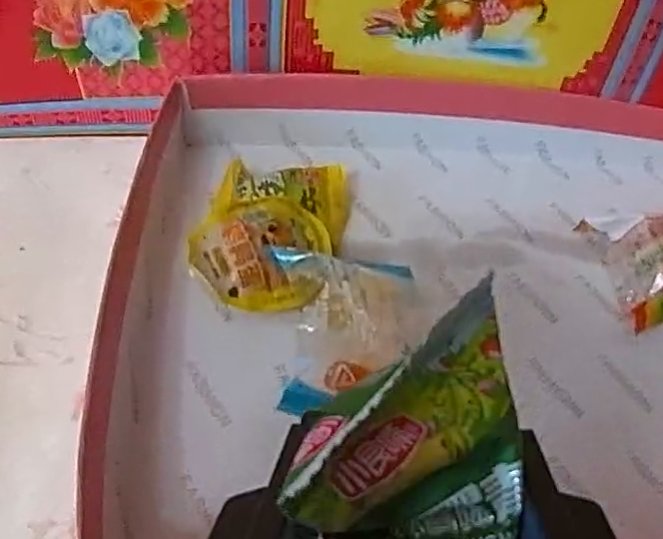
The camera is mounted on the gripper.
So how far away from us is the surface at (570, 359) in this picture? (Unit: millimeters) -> approx. 188 millimeters
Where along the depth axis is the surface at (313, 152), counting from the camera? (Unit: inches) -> approx. 9.4 inches
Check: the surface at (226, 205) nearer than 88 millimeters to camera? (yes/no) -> no
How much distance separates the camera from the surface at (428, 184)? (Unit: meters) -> approx. 0.231 meters
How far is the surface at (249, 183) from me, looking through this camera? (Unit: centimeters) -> approx. 20.0 centimeters
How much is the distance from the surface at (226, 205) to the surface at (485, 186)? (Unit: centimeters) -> approx. 10.3 centimeters
